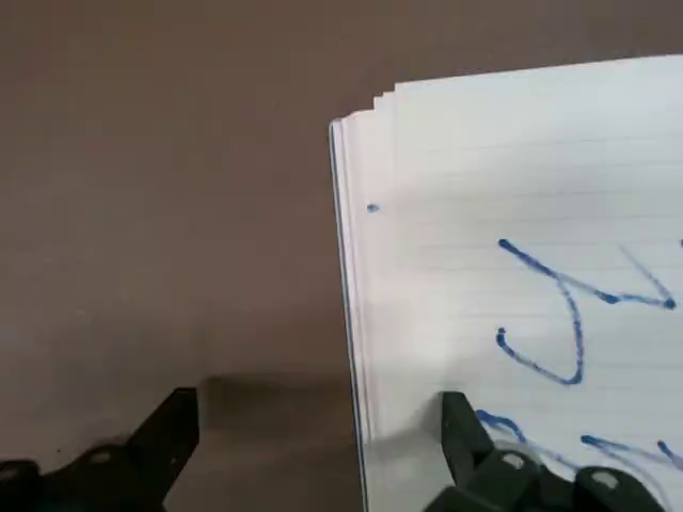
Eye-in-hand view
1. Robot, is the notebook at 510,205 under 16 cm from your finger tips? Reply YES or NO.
YES
